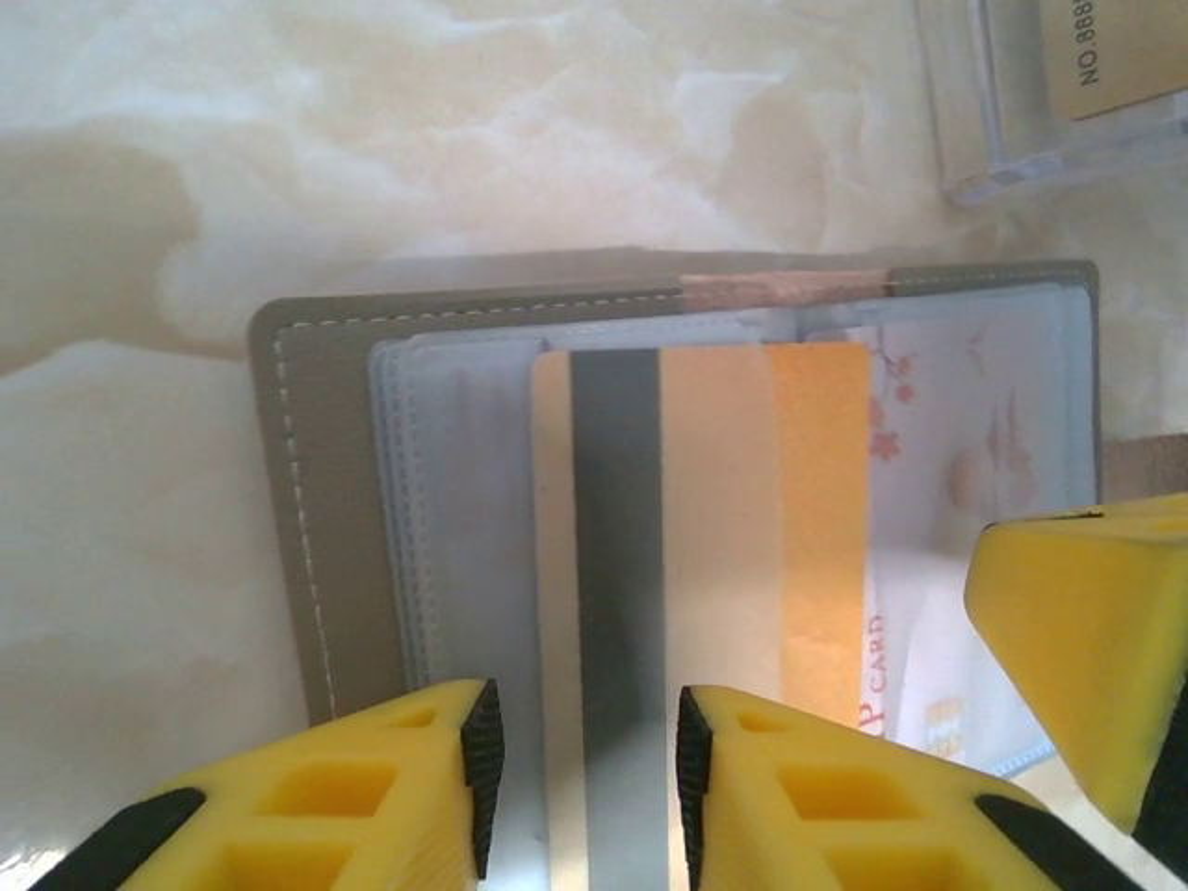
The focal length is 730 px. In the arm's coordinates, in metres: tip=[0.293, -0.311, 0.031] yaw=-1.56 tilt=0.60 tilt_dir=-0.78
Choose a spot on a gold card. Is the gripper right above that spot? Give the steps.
Gold card: at (1116, 54)
Where the gripper would land: (571, 704)
Error right in the image ≈ 0.100 m
Error up in the image ≈ 0.104 m
Image right, in the arm's axes = (cos(yaw), sin(yaw)) = (cos(-1.56), sin(-1.56)) = (0.011, -1.000)
Image up, in the arm's axes = (-sin(yaw), cos(yaw)) = (1.000, 0.011)
Move = error right · image right + error up · image up = 0.100 · (0.011, -1.000) + 0.104 · (1.000, 0.011) = (0.105, -0.099) m
Goal = tip + move = (0.293, -0.311) + (0.105, -0.099) = (0.398, -0.410) m
Length of the move = √(0.105² + (-0.099)²) = 0.144 m
Lined up (within 0.02 m)? 0.144 ≥ 0.02, so no
